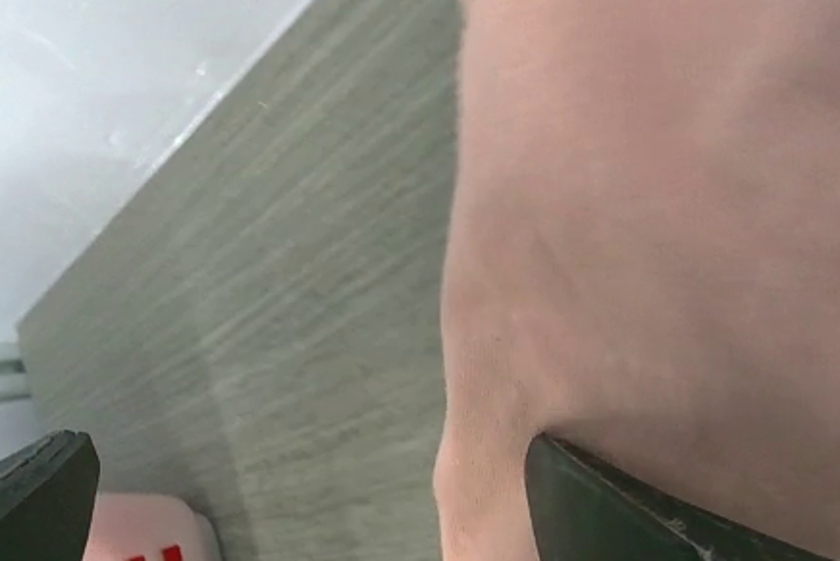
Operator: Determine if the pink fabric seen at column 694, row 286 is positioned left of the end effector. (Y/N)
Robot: N.
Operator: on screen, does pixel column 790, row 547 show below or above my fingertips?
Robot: In the picture, pixel column 790, row 547 is below the fingertips.
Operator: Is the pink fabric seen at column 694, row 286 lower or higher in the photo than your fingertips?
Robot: In the photo, the pink fabric seen at column 694, row 286 appears higher than the fingertips.
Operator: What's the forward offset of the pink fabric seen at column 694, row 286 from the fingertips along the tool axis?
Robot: Something like 0.6 centimeters.
